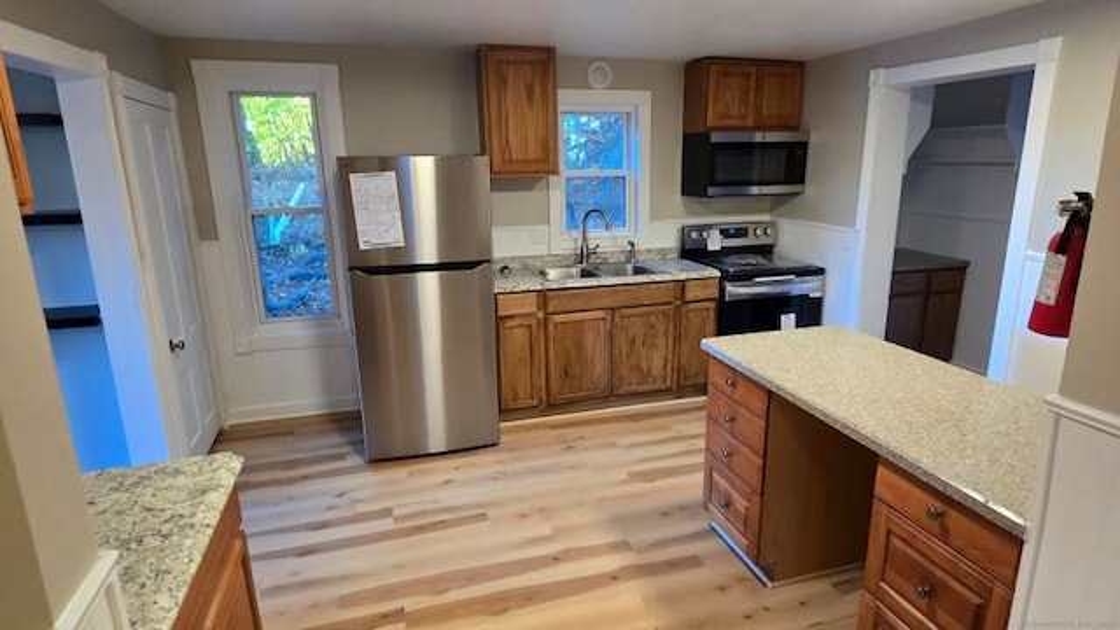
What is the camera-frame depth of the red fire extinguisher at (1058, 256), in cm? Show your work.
Edges: (1074, 191), (1047, 336)
True size across the view ≈ 38.6 cm
Size in pixels = √((1074 − 1047)² + (336 − 191)²) = 147 px
Focal length ≈ 600 px
Depth = focal length × true size ÷ size in pixels = 600 × 38.6 ÷ 147 = 157.6 cm
